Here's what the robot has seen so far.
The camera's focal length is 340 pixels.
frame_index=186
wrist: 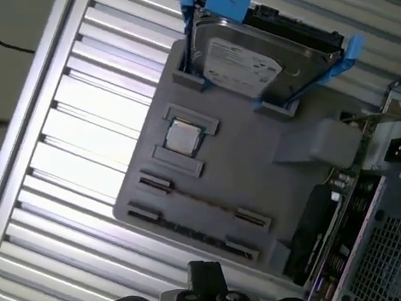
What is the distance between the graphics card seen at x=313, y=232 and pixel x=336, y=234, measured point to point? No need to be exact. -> Around 75 millimetres
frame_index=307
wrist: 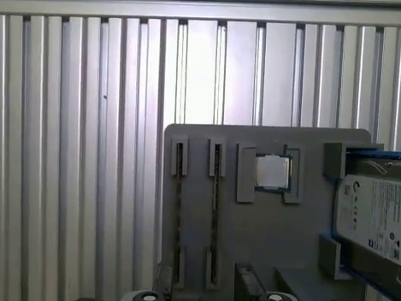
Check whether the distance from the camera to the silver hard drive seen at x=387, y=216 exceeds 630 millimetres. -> No
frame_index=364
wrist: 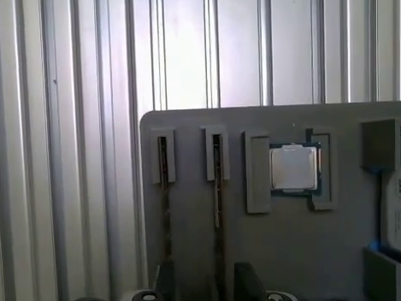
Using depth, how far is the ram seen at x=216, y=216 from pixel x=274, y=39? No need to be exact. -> Around 135 millimetres
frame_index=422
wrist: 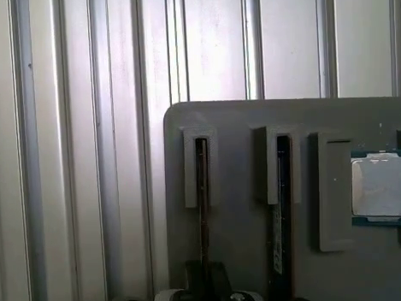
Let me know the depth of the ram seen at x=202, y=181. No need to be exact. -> Around 156 millimetres
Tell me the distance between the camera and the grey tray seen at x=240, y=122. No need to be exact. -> Around 164 millimetres
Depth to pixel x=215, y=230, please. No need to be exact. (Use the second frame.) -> Around 333 millimetres
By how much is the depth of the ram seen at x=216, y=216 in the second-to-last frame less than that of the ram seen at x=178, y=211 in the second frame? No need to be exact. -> 96 millimetres
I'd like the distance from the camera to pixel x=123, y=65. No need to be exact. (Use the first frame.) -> Around 369 millimetres
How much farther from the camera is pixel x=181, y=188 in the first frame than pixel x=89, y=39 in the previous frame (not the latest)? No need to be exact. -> 115 millimetres
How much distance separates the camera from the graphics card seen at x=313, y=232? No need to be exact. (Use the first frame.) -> Around 298 millimetres
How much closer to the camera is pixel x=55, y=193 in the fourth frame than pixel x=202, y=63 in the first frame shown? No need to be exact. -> 140 millimetres
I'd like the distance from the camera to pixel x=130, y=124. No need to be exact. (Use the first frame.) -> Around 367 millimetres
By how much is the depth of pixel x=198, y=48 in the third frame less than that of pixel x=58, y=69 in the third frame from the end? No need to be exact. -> 89 millimetres
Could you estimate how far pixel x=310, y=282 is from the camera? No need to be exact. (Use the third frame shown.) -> Around 247 millimetres
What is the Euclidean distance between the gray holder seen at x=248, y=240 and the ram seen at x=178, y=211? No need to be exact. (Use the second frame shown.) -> Around 76 millimetres
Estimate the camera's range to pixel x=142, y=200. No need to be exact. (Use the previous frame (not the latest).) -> Around 246 millimetres
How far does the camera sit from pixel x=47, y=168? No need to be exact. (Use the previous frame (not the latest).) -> Around 241 millimetres
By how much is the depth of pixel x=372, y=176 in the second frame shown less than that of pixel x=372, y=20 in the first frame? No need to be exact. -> 108 millimetres
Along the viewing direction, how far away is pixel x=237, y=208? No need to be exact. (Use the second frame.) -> Around 337 millimetres
